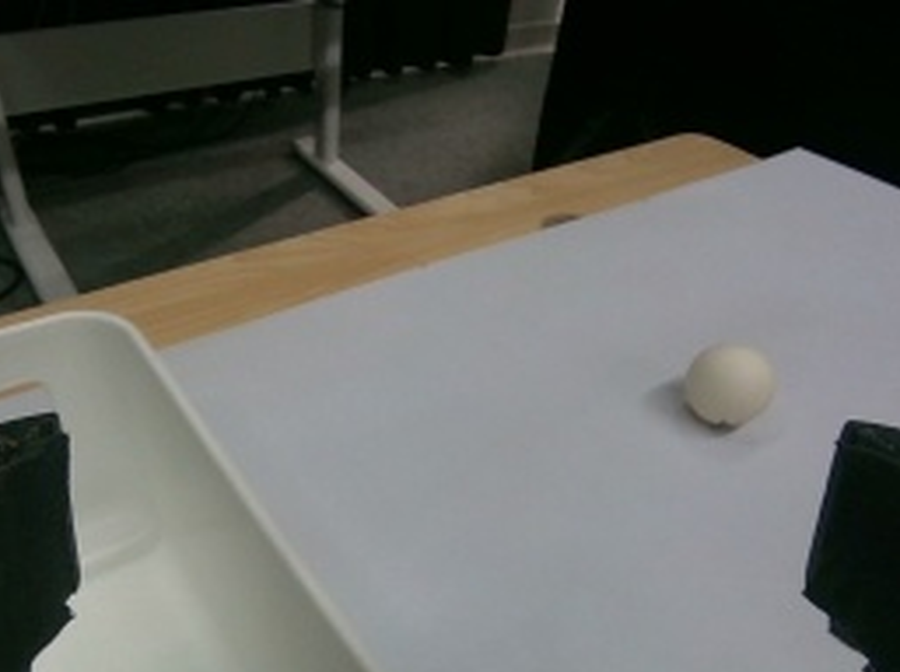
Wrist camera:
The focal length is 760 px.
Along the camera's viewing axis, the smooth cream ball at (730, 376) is 13.7 inches out.
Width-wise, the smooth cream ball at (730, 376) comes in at 1.5 inches.
